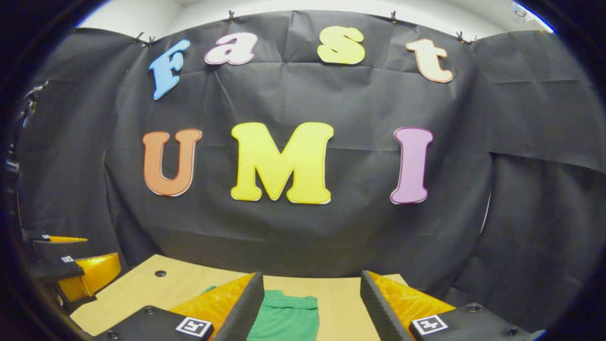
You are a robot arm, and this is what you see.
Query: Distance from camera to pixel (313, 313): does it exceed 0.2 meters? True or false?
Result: true
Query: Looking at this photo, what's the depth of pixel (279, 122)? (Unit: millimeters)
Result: around 719 millimeters
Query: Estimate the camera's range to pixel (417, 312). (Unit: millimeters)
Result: around 67 millimeters
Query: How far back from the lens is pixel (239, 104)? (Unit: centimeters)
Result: around 73.1 centimeters
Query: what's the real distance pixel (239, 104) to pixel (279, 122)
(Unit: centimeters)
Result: around 18.5 centimeters
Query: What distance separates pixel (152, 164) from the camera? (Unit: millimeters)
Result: around 675 millimeters
